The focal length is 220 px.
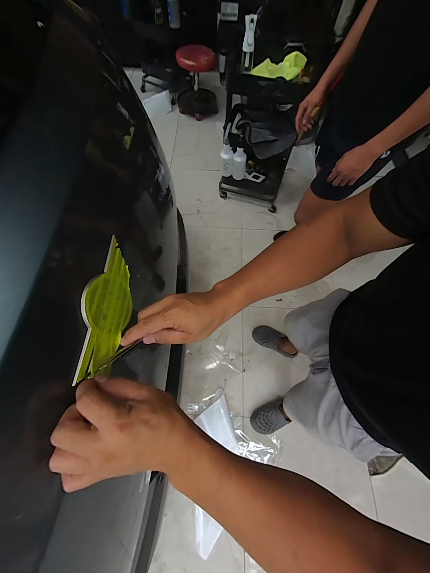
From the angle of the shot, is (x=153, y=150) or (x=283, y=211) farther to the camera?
(x=283, y=211)

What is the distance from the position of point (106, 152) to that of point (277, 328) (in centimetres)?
112.0

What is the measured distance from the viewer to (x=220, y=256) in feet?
4.817

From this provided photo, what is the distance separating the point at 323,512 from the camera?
22.7 centimetres

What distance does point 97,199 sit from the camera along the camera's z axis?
750 millimetres

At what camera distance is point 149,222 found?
2.765 ft

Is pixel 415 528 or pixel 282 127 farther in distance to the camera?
pixel 282 127

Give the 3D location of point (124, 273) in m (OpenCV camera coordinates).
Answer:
(-0.129, -0.018, 0.311)

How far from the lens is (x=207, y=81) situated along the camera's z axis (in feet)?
6.826

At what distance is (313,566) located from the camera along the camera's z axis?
0.196 meters

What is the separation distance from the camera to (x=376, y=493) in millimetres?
953

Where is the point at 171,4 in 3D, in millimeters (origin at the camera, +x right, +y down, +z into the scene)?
(-353, -2289, 1773)

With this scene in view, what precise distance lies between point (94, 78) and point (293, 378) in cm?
140.1

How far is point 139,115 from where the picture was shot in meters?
0.613

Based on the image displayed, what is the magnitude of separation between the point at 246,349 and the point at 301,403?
0.570m

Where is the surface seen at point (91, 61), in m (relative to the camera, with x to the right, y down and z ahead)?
(-0.299, -0.546, 0.530)

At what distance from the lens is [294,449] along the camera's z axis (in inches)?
41.59

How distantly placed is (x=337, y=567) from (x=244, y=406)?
1007 mm

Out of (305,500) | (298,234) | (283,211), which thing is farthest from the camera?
(283,211)

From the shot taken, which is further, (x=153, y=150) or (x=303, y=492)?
(x=153, y=150)

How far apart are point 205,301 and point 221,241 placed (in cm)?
124.9

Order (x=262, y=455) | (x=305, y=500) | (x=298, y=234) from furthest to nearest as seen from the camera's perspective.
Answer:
(x=262, y=455) → (x=298, y=234) → (x=305, y=500)

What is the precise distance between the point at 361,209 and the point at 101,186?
760 mm
